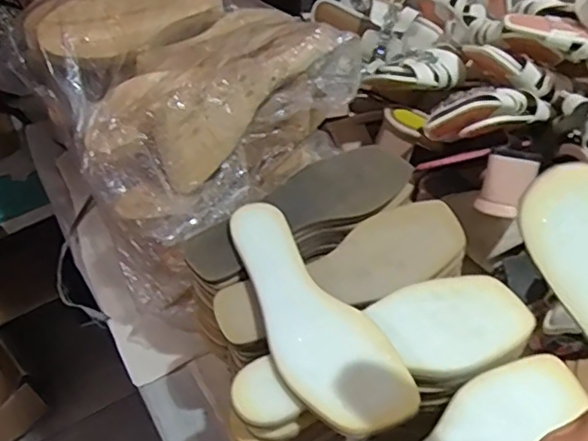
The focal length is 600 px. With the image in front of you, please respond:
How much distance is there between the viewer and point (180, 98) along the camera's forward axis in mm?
578

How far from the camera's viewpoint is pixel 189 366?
66.9 centimetres

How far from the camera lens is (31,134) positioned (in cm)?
96.6

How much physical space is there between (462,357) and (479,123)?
281mm

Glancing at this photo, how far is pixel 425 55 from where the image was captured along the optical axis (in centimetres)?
73.7

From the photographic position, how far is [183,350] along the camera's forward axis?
2.242 ft

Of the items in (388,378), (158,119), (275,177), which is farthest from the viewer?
(275,177)

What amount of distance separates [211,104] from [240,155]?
0.206 feet

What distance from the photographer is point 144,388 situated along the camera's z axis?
658 millimetres

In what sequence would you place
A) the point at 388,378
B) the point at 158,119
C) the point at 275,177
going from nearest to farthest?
the point at 388,378
the point at 158,119
the point at 275,177

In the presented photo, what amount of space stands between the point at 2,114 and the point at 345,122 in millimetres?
697

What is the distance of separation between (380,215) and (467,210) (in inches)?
5.97

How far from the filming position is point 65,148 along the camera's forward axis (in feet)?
3.038

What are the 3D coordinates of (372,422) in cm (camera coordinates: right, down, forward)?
(5.5, 14.0, 41.4)

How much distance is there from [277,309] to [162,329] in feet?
0.770

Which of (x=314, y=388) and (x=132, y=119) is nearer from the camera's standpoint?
(x=314, y=388)

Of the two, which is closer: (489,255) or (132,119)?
(132,119)

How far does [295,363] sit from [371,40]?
659 mm

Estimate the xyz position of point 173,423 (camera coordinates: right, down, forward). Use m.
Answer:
(-0.126, 0.213, 0.628)

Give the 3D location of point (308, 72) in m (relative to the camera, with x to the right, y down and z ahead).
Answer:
(0.015, -0.148, 0.598)

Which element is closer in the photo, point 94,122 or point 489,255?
point 94,122

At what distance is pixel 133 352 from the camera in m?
0.685

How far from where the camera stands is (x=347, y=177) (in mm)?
603
